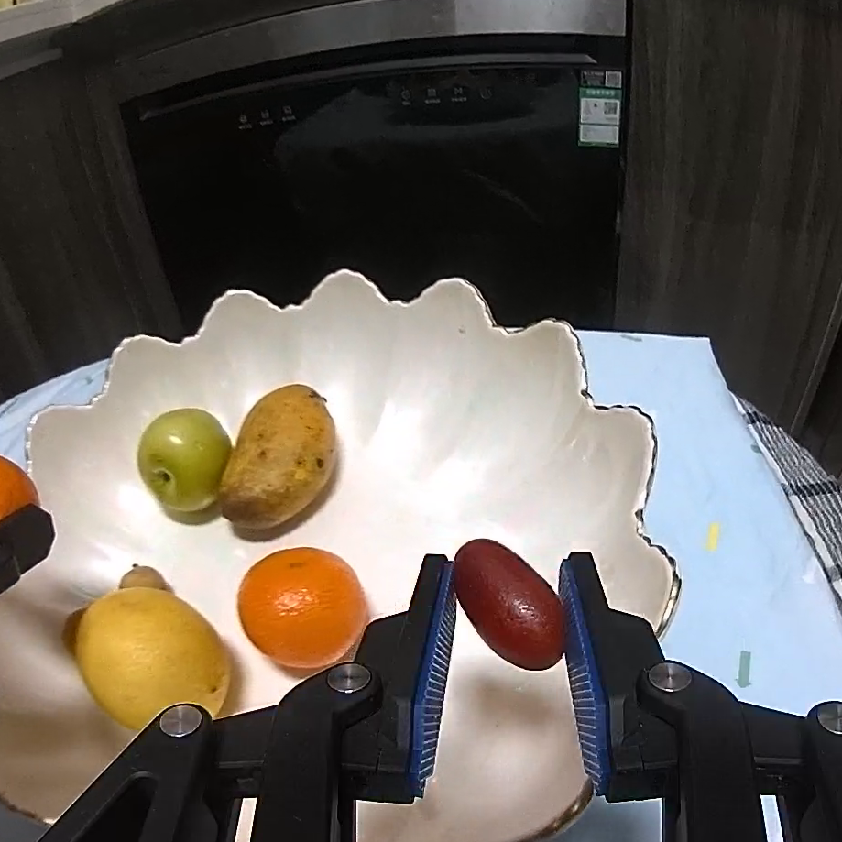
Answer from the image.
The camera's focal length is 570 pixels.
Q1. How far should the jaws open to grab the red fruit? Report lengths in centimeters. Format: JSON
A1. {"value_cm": 1.7}

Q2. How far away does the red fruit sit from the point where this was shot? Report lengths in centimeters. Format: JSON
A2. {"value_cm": 10.4}

